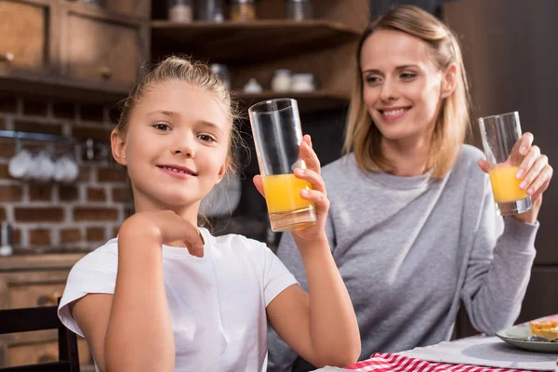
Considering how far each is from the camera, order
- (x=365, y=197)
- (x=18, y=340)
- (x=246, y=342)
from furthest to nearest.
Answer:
(x=18, y=340) → (x=365, y=197) → (x=246, y=342)

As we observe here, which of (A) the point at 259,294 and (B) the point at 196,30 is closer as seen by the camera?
(A) the point at 259,294

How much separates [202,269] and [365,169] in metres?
0.67

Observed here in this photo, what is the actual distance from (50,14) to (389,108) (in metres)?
1.48

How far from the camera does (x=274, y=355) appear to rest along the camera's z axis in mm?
1441

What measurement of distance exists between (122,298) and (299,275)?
2.31 ft

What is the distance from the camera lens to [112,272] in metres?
0.95

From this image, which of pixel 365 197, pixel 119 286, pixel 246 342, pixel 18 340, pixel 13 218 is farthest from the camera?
pixel 13 218

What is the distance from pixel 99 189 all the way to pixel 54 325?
175cm

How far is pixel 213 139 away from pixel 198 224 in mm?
233

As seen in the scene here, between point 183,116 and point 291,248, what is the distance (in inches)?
22.2

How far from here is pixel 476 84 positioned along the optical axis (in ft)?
8.23

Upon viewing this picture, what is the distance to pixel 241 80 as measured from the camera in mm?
3295

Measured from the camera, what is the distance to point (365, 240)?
1552mm

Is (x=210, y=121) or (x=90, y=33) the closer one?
(x=210, y=121)

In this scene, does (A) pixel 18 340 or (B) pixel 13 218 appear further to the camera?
(B) pixel 13 218

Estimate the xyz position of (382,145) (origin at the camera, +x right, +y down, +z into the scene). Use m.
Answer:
(0.26, -0.10, 1.65)

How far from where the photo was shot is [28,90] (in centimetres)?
253

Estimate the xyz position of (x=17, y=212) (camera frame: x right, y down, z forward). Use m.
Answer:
(-1.02, 0.10, 2.57)

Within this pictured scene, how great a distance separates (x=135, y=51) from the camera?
271 centimetres

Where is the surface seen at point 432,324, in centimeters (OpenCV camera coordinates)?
(35, 31, 149)

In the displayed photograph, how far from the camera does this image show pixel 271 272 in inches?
44.3

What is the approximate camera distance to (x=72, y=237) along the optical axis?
2748 millimetres
